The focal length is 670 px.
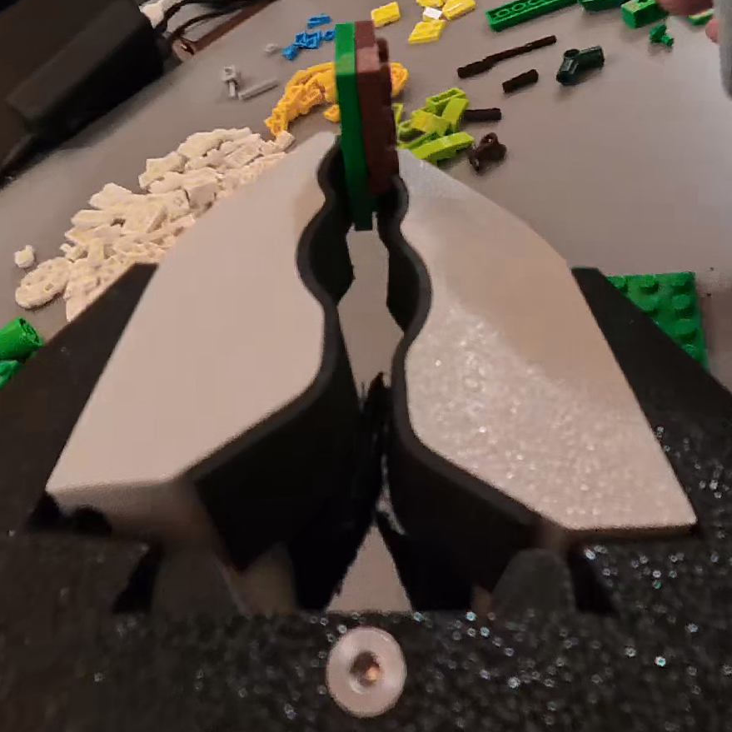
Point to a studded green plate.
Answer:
[667,306]

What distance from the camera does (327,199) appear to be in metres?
0.105

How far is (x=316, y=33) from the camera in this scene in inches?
14.27

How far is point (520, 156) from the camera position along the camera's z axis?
0.241 m

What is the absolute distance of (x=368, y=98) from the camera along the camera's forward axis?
94 millimetres

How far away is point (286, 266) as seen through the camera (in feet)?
0.305

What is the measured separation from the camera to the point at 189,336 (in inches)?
3.30

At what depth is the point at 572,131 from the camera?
0.784 feet
